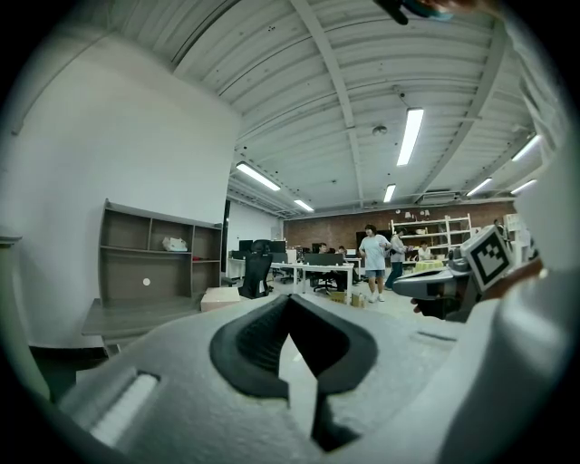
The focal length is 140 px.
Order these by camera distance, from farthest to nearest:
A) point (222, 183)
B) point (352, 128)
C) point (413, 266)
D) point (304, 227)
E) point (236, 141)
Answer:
point (304, 227) > point (413, 266) > point (236, 141) > point (352, 128) > point (222, 183)

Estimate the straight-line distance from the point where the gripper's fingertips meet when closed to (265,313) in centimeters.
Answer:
4.2

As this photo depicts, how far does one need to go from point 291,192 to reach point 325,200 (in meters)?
1.496

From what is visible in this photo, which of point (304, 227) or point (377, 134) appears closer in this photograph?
point (377, 134)

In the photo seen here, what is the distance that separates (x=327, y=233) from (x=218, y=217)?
4.583 meters

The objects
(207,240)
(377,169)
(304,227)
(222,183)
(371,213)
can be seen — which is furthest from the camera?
(304,227)

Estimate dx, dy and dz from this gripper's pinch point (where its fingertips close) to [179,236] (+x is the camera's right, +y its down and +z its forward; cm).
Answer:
(-87.6, 1.0, 79.8)

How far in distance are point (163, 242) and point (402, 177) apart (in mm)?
4631

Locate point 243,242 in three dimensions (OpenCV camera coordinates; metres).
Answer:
(-1.429, 0.409, 4.013)

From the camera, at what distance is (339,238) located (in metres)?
5.080

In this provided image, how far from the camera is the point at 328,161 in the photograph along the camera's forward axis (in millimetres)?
2686

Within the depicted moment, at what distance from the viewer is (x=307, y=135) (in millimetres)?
1996

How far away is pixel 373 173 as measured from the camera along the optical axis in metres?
2.963

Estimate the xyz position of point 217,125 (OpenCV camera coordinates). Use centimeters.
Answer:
(-80.6, -114.9, 120.7)

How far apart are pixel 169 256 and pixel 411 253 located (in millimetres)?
5778

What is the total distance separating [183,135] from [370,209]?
5548mm

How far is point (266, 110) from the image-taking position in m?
1.512

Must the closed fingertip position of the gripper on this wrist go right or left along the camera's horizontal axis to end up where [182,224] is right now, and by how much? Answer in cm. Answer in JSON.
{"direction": "left", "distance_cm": 81.4}

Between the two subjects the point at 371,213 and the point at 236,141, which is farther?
the point at 371,213

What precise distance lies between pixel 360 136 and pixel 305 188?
229.1cm

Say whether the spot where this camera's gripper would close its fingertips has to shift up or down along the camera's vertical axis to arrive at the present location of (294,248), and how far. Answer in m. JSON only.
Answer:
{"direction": "down", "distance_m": 0.417}

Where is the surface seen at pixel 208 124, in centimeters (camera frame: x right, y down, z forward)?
(-85.5, -109.4, 110.7)

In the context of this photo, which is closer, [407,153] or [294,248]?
[407,153]

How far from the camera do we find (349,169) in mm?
2893

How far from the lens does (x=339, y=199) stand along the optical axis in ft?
15.712

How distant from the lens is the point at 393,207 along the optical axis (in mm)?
4418

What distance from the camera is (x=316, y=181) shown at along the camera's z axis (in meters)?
3.575
